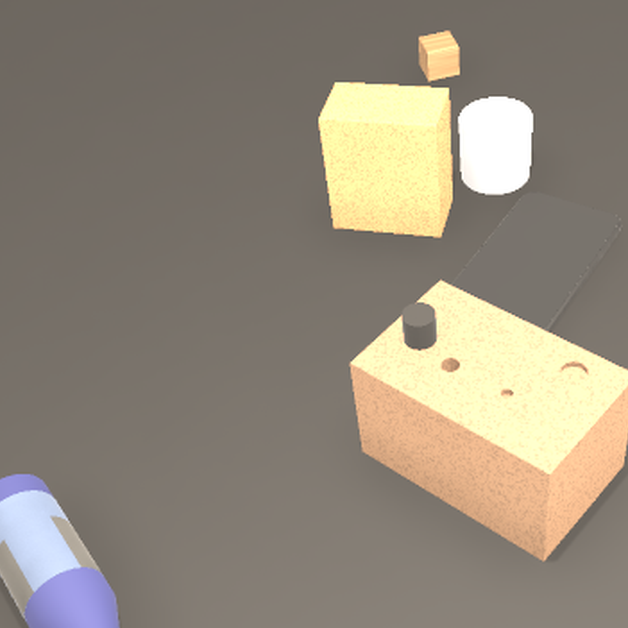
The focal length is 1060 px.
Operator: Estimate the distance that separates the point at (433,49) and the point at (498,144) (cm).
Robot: 17.0
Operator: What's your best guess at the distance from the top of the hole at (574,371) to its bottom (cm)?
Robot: 0.4
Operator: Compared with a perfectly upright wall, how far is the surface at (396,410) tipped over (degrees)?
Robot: 0
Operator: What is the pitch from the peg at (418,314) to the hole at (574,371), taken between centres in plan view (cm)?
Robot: 8.6
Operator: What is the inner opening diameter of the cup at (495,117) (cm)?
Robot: 4.9
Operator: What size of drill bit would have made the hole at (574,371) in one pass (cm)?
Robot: 1.4
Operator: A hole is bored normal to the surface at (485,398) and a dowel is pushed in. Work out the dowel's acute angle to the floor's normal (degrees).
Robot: 0
